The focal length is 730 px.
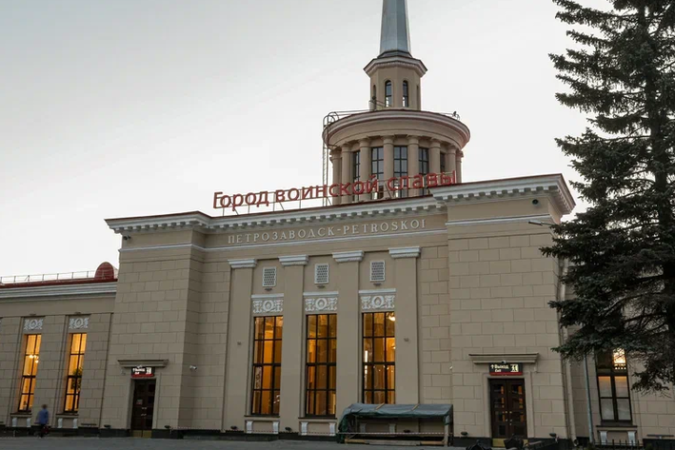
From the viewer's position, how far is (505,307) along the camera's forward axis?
31371 millimetres

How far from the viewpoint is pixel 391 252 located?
34530 mm

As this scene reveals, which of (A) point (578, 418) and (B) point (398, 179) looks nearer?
(A) point (578, 418)

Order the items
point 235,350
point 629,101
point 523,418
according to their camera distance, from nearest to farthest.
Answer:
point 629,101 < point 523,418 < point 235,350

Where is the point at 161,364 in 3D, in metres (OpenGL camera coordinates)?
(-8.66, -6.83, -36.81)

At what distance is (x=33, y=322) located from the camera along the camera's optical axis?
4314 centimetres

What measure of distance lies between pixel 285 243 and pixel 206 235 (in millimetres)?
4746

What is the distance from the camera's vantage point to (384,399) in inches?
1326

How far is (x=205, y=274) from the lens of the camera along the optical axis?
3857cm

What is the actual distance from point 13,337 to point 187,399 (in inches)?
525

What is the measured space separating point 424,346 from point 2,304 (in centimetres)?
2618

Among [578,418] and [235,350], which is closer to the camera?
[578,418]

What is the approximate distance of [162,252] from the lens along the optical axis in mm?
38296

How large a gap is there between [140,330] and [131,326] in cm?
62

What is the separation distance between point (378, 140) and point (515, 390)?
18370 millimetres

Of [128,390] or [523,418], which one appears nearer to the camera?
[523,418]

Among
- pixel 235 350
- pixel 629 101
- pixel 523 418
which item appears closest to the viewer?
pixel 629 101

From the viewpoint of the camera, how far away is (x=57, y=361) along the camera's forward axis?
4170 centimetres

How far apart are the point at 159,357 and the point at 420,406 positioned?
1349 centimetres

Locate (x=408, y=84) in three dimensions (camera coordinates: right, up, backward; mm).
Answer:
(4620, 9106, -46753)

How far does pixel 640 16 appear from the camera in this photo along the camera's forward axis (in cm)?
1980

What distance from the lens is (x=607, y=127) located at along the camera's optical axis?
64.0 feet

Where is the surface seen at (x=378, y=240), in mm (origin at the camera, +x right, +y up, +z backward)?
(1962, -702, -35206)
